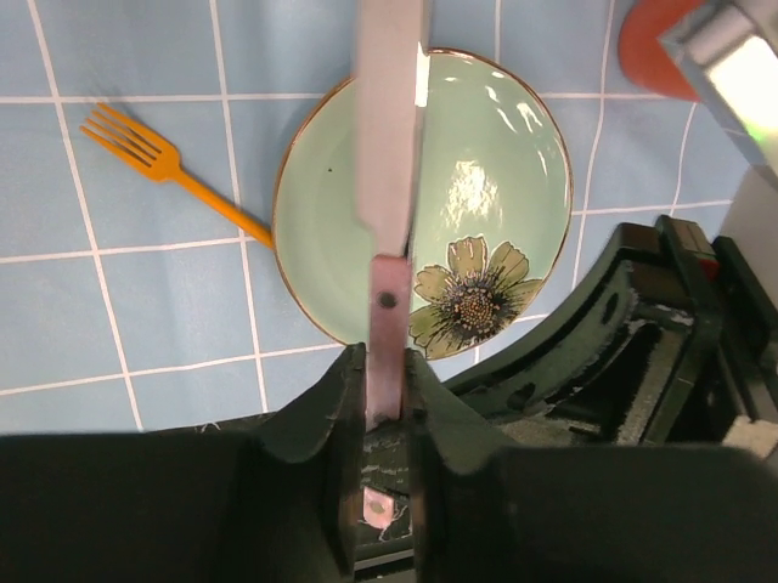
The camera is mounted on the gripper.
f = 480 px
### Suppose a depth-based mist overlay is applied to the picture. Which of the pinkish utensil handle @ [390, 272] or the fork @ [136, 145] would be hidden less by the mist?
the pinkish utensil handle

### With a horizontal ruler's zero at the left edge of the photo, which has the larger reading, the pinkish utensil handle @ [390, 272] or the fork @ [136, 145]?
the pinkish utensil handle

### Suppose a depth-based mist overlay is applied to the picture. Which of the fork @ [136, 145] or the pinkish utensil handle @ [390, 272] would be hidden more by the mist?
the fork

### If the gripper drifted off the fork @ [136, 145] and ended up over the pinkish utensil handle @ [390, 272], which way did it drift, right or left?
right

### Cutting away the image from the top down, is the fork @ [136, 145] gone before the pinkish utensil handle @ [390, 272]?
yes

